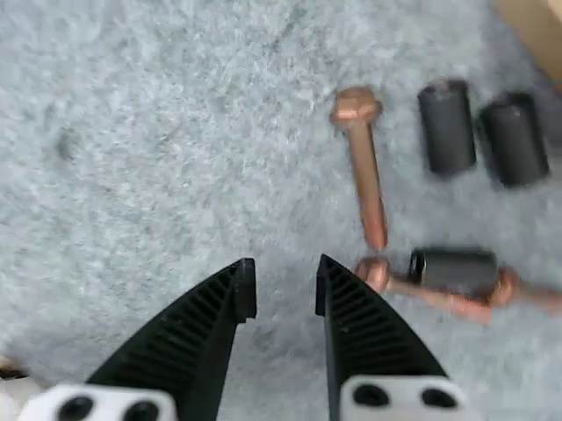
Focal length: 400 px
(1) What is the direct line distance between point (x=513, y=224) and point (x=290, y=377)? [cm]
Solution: ~14.6cm
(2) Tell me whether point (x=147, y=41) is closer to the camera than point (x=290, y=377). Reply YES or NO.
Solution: YES.
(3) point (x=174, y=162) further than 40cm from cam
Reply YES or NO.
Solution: NO.
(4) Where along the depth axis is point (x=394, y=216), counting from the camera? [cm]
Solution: The depth is 18.6cm.
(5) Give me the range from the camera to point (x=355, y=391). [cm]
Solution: 7.6cm or so.
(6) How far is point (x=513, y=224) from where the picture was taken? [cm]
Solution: The camera is 18.7cm from point (x=513, y=224).
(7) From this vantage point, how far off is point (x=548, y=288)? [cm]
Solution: About 20.2cm.
